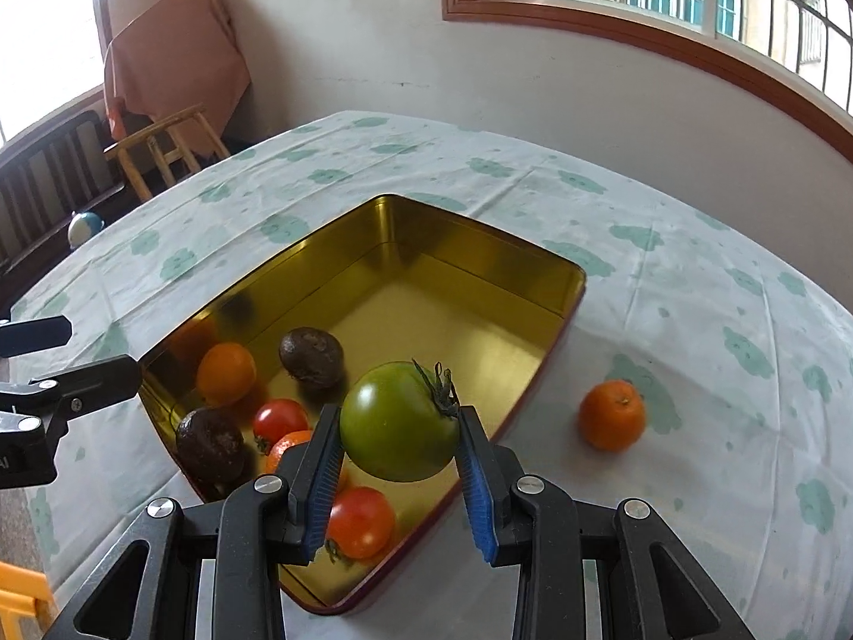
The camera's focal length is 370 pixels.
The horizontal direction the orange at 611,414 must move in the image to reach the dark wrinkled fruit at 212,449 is left.
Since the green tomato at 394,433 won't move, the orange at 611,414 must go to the left in the image to meet it.
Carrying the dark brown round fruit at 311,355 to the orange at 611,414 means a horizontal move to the right in the frame.
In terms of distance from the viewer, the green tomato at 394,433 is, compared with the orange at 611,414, closer.
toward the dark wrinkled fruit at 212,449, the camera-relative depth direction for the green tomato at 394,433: farther
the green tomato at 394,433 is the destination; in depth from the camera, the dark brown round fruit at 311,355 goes closer
